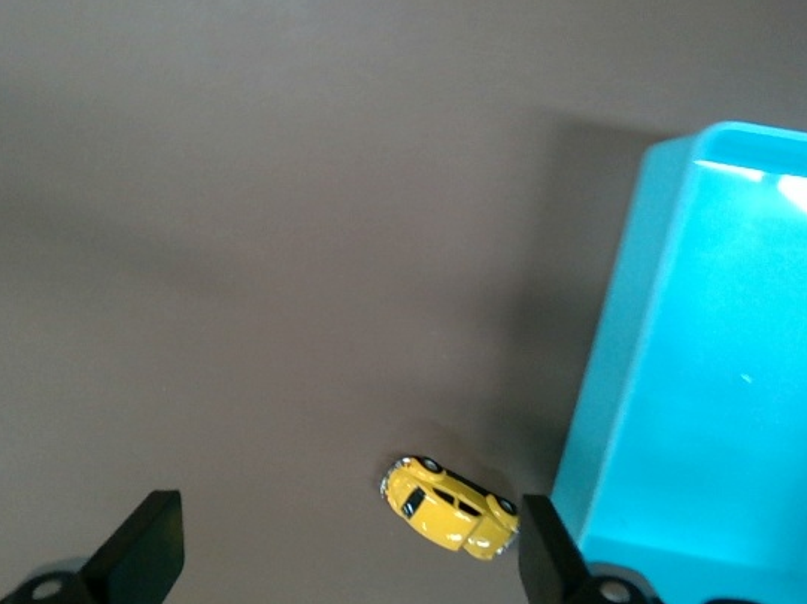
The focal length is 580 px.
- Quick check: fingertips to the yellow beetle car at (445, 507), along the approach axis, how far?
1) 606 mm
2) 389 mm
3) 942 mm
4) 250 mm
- 4) 250 mm
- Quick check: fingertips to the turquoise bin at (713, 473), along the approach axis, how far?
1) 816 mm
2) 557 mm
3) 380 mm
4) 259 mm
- 4) 259 mm
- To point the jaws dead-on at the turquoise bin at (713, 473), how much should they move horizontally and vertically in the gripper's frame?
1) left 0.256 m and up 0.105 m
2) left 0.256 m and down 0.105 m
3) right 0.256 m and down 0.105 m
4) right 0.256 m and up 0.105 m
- 3) right 0.256 m and down 0.105 m
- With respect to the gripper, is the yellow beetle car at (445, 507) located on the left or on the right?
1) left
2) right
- 2) right
